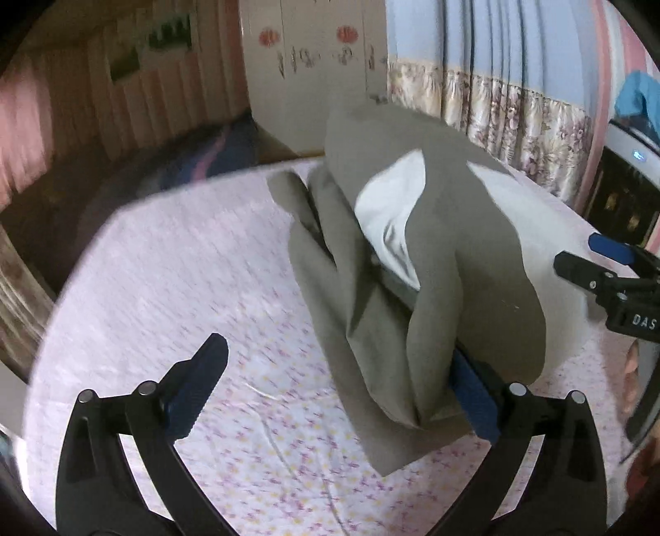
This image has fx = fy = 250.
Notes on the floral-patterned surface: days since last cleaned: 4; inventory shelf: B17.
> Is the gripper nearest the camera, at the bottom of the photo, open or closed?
Open
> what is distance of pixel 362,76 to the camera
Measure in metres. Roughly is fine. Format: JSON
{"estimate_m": 2.1}
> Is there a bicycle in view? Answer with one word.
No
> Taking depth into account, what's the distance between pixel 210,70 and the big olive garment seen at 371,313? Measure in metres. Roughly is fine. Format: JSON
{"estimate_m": 3.2}
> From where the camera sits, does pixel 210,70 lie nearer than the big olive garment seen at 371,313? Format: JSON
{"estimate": false}
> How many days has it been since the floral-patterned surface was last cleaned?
4 days
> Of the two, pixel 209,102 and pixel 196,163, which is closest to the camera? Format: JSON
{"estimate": "pixel 196,163"}
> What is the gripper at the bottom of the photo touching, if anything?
The olive-grey cloth
